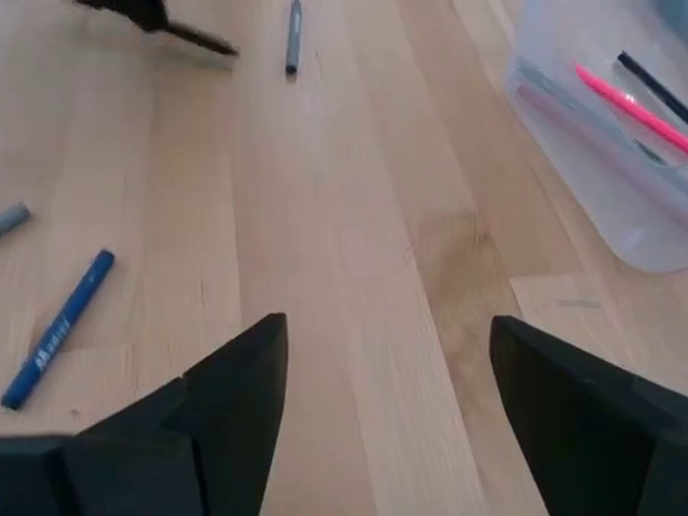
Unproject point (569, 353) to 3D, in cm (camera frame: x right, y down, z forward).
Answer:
(4.1, 1.7, 8.4)

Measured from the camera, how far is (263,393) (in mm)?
86

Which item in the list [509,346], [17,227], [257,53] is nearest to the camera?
[509,346]

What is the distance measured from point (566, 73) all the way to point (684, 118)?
109 mm

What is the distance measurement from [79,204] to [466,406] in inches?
8.73

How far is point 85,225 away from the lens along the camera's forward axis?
0.24m

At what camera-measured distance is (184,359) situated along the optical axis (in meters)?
0.21

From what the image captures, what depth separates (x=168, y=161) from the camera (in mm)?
268

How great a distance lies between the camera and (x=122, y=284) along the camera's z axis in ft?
0.74

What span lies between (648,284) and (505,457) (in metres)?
0.13

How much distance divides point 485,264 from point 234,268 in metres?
0.13

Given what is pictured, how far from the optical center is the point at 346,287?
235 mm

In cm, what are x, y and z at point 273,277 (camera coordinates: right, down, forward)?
(-3.6, 1.0, 23.4)

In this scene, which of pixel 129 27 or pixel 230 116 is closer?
pixel 230 116

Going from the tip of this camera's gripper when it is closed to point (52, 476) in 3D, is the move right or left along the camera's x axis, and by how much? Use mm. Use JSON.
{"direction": "left", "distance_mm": 32}

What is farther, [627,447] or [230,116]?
[230,116]

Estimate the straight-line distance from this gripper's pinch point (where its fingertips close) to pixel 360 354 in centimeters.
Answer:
11.1

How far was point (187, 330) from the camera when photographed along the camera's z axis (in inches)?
8.48

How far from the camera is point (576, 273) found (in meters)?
0.25

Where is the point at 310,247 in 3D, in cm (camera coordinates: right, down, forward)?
(-1.8, -0.6, 24.6)

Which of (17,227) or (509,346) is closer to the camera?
(509,346)

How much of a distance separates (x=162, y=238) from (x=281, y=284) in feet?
0.22

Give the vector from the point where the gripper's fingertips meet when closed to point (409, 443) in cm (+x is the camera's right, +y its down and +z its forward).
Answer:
(1.7, 6.2, 8.9)

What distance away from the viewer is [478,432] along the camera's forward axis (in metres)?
0.20

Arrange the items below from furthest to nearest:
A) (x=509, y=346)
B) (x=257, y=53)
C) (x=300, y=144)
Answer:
(x=257, y=53) > (x=300, y=144) > (x=509, y=346)

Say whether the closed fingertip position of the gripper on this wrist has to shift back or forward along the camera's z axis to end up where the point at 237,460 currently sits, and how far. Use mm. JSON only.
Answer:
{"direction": "back", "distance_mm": 36}

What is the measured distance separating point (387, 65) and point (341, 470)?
0.27m
